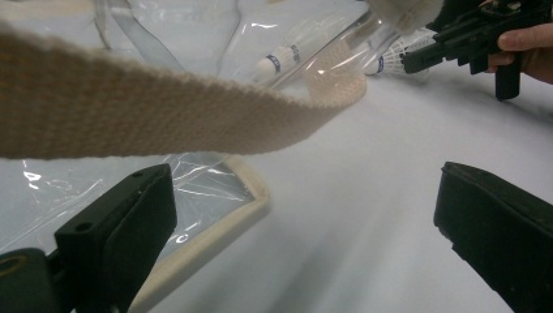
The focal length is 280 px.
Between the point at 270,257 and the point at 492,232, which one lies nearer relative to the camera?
the point at 492,232

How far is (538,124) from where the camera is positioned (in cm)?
33.3

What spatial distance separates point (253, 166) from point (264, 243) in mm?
60

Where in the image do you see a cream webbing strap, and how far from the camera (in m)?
(163, 111), 0.044 m

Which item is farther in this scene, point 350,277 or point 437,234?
point 437,234

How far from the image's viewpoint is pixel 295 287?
0.480ft

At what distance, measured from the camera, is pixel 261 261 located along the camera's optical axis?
153 mm

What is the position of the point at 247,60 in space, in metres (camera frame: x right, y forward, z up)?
(-0.031, 0.313, 0.106)

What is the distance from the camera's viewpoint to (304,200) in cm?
18.8

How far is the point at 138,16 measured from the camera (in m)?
0.345

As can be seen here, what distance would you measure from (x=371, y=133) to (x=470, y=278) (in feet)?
0.434

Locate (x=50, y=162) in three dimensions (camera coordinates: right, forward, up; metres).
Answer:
(-0.137, 0.170, -0.004)

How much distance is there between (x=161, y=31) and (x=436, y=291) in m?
0.357

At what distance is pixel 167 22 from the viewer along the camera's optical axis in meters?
0.347

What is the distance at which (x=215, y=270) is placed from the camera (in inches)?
5.70

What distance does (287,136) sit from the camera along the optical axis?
2.91 inches

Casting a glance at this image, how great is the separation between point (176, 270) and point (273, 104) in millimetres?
111
